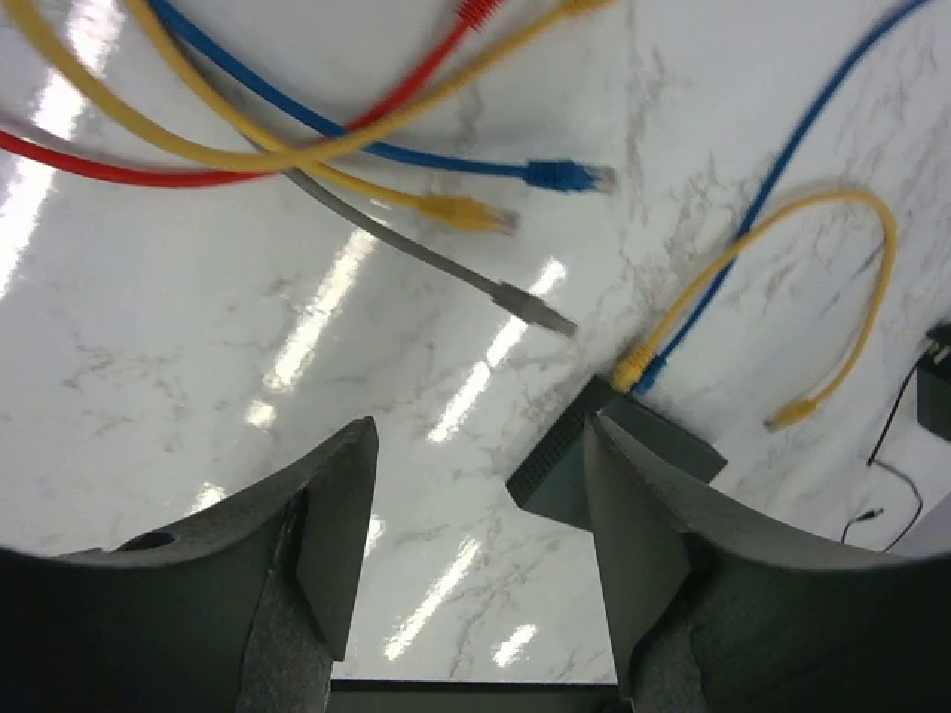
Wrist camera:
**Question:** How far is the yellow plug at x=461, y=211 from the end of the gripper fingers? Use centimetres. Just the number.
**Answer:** 13

